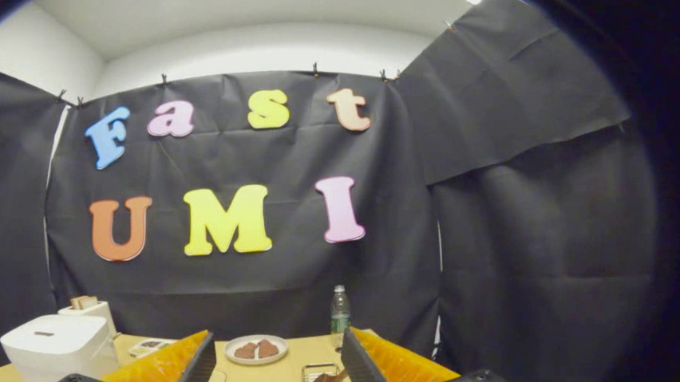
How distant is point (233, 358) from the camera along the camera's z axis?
0.53 m

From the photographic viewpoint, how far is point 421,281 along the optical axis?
3.427 ft

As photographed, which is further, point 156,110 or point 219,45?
point 219,45

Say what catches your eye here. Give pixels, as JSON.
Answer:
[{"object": "rice cooker", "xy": [60, 349]}, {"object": "green-labelled clear bottle", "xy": [339, 310]}]

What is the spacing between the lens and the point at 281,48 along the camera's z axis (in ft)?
4.73

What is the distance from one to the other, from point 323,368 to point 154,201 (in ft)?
3.01

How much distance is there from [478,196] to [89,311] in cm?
151.3

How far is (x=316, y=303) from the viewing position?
913 mm

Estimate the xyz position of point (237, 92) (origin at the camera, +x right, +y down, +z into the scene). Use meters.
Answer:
(-0.469, -0.584, 1.131)

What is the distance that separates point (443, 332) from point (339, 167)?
1.00 meters

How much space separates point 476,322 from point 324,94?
1386mm

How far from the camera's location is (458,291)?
0.95 meters

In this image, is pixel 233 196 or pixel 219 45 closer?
pixel 233 196

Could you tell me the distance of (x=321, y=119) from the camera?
1.20 metres

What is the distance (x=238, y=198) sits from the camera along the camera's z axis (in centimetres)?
97.7

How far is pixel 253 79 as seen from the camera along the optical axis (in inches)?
46.93

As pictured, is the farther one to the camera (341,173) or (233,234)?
(341,173)

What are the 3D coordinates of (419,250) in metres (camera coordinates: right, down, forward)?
(0.365, 0.281, 1.077)
